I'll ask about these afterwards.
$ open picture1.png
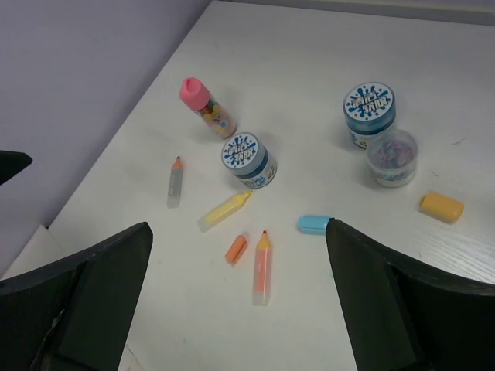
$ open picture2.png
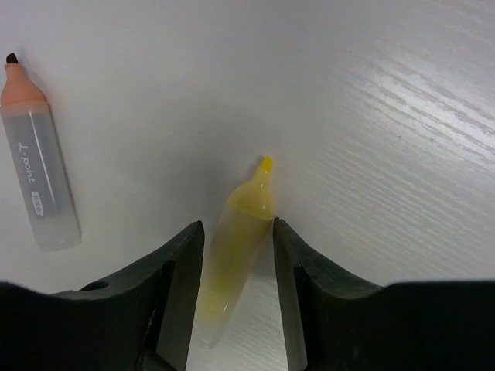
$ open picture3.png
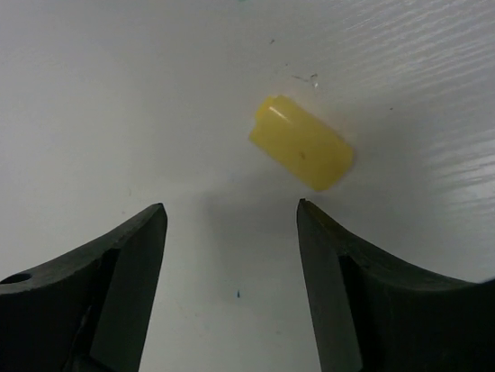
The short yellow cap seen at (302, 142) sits 15.8 cm from the camera.
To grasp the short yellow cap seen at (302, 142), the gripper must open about 2.7 cm.
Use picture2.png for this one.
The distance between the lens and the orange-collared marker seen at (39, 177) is 16.5 cm.
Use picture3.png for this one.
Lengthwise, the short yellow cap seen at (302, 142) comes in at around 4.8 cm.
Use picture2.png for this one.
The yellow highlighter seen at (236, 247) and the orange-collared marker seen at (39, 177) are 11.5 cm apart.
